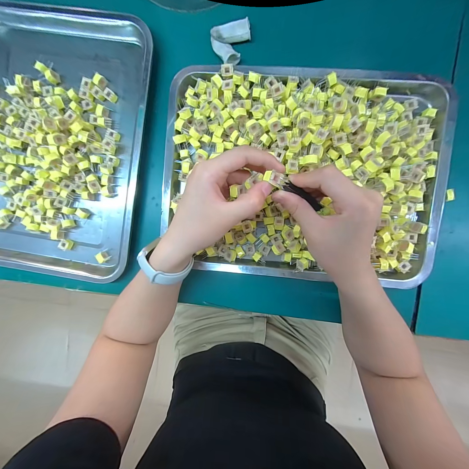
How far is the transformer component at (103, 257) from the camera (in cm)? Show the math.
Endpoints: (96, 260), (109, 253)
Actual size ≈ 2.4 cm
Size in the image = √((109 - 96)² + (260 - 253)²) = 15 px
Focal length ≈ 210 px
Distance from the camera = focal length × actual size / size in the image = 210 × 2.4 / 15 = 33.6 cm
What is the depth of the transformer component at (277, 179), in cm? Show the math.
Endpoints: (265, 171), (288, 183)
Actual size ≈ 2.5 cm
Size in the image = √((288 - 265)² + (183 - 171)²) = 26 px
Distance from the camera = focal length × actual size / size in the image = 210 × 2.5 / 26 = 20.2 cm
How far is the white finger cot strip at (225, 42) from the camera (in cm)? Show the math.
Endpoints: (233, 20), (233, 65)
Actual size ≈ 6.5 cm
Size in the image = 65 - 20 = 45 px
Distance from the camera = focal length × actual size / size in the image = 210 × 6.5 / 45 = 30.3 cm
